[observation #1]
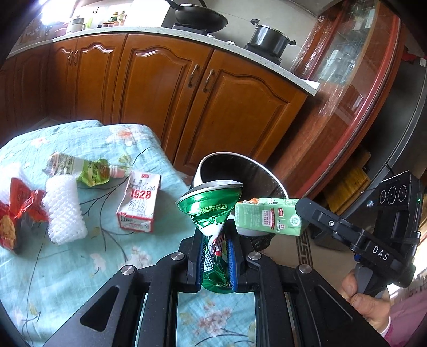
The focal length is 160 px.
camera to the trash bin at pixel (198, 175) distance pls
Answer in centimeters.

Along the camera's viewing axis, the trash bin at pixel (198, 175) is 28.4cm out.

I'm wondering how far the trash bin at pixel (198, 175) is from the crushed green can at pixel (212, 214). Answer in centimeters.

The estimated distance from the trash bin at pixel (198, 175) to the crushed green can at pixel (212, 214) is 19.1cm.

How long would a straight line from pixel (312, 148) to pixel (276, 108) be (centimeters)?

Going straight from pixel (312, 148) to pixel (276, 108) covers 23.6cm.

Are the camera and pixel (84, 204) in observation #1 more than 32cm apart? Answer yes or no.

no

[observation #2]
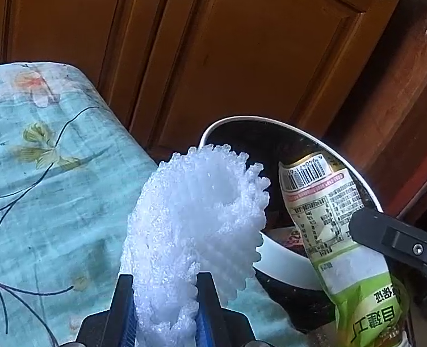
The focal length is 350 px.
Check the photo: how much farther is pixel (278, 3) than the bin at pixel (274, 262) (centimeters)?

Depth-wise, pixel (278, 3) exceeds the bin at pixel (274, 262) by 41.6cm.

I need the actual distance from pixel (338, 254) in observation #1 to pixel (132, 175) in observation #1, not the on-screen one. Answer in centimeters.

As the crow flies, pixel (338, 254) in observation #1 to pixel (132, 175) in observation #1 is 156.2cm.

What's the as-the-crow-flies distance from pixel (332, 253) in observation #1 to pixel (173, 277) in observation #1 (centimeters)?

The actual distance between pixel (332, 253) in observation #1 and pixel (173, 277) in observation #1 is close to 145.8cm.

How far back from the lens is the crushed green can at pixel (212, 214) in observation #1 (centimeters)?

The camera depth at the crushed green can at pixel (212, 214) in observation #1 is 9.8cm.

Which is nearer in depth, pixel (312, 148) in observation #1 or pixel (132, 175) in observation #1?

Of the two, pixel (312, 148) in observation #1 and pixel (132, 175) in observation #1, the one nearest the camera is pixel (132, 175) in observation #1.

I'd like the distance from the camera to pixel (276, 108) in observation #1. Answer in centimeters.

The camera depth at pixel (276, 108) in observation #1 is 65.0cm.

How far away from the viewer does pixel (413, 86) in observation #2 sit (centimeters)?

Pixel (413, 86) in observation #2 appears at a camera distance of 63.1cm.

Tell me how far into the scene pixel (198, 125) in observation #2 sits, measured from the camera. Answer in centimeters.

Pixel (198, 125) in observation #2 sits 86.3cm from the camera.

